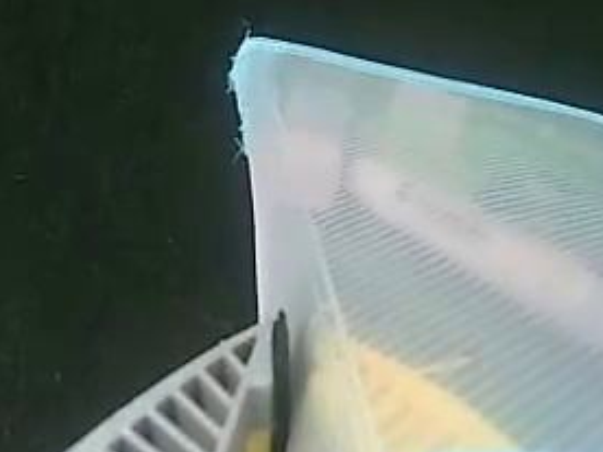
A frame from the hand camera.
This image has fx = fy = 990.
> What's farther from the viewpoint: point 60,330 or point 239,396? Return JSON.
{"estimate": "point 60,330"}
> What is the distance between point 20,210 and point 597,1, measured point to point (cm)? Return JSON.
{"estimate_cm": 21.5}
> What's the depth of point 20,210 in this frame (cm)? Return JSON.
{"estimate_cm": 34.9}
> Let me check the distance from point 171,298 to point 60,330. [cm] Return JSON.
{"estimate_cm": 3.7}
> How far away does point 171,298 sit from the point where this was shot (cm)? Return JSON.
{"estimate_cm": 33.9}
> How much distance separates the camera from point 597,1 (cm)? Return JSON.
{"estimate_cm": 35.0}
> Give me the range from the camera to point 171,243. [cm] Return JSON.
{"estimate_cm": 34.4}
